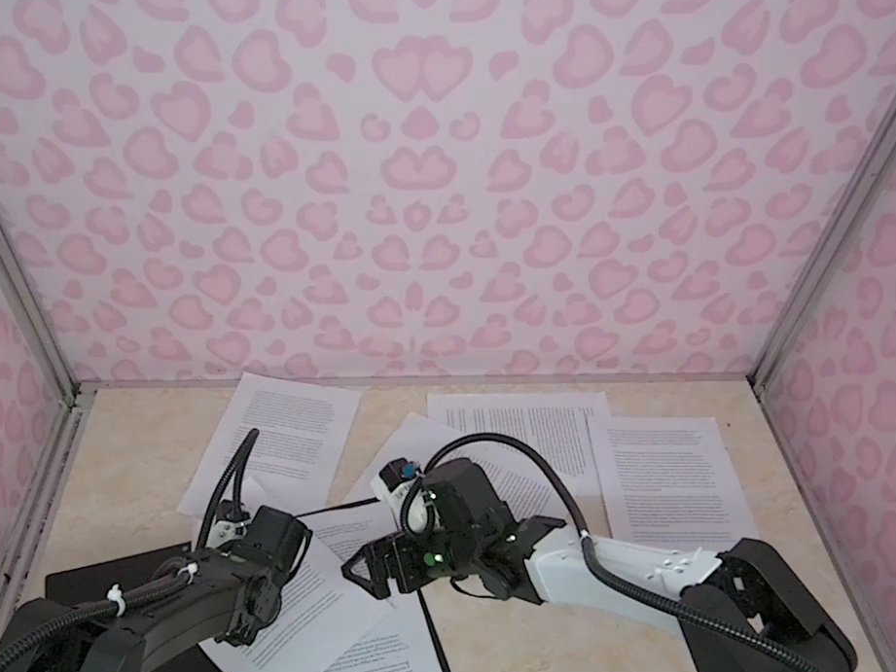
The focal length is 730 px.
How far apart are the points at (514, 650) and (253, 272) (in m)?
0.663
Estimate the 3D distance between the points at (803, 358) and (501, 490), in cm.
54.9
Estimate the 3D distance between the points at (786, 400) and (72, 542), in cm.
116.0
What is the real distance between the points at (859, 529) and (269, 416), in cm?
89.9
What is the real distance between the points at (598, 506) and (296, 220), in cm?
60.5
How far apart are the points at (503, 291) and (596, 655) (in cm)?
55.5
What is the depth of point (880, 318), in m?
0.998
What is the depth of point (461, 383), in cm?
123.5
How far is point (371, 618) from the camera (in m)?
0.929
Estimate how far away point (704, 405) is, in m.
1.217
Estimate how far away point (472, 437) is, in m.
0.828
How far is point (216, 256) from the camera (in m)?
1.083
